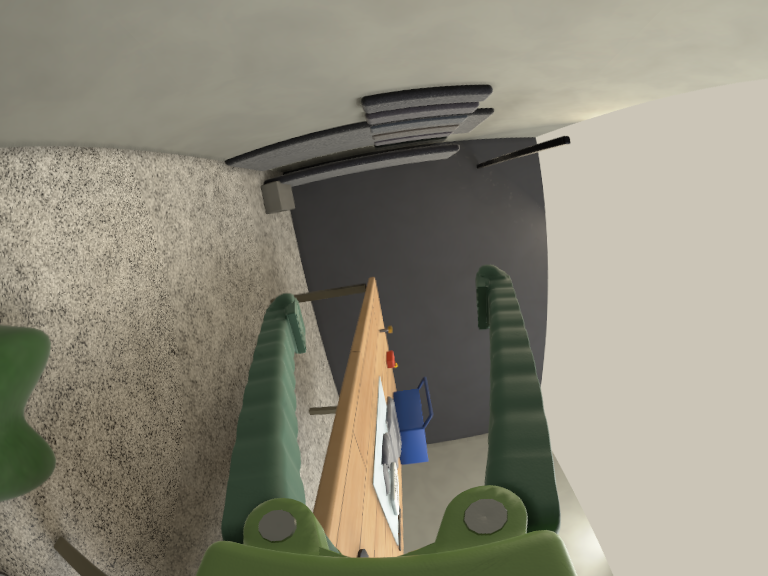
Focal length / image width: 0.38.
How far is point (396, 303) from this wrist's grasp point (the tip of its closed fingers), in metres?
2.486

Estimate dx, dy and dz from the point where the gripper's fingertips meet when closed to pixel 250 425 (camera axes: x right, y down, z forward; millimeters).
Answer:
(-50, 37, -146)

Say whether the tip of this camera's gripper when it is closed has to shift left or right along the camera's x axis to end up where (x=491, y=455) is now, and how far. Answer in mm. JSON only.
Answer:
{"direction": "right", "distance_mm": 26}

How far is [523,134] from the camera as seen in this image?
2076mm

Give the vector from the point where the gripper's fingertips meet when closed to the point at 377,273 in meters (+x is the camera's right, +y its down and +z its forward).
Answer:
(-0.062, -0.142, 2.398)

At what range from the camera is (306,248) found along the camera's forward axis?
2573mm

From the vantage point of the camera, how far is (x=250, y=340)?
1.515 m

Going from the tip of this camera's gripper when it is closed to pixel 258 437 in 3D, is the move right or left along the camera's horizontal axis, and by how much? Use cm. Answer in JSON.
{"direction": "left", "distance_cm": 4.5}

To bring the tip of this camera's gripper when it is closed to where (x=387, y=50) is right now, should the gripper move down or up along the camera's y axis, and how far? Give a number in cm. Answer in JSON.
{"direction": "up", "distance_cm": 67.0}

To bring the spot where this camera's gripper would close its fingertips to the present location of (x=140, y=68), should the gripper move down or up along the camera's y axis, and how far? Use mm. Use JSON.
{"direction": "up", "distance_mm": 486}

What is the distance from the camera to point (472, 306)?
106.66 inches

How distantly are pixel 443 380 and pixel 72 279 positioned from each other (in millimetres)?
3081

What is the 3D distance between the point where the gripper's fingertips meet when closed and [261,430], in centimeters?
15.9

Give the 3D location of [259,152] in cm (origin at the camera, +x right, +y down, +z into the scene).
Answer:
(-68.4, -74.5, 138.5)

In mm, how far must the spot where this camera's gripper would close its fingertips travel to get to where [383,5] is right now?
625

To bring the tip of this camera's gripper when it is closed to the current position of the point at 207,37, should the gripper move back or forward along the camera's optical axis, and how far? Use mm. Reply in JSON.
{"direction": "forward", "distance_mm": 124}

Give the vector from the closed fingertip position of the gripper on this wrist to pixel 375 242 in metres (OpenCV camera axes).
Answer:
(-0.078, -0.412, 2.314)

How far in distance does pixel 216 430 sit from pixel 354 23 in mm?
1505

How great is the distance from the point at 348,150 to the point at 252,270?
114.8 centimetres

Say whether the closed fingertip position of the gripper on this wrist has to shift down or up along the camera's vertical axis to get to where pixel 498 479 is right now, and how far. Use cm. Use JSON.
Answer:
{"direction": "down", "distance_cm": 3.5}
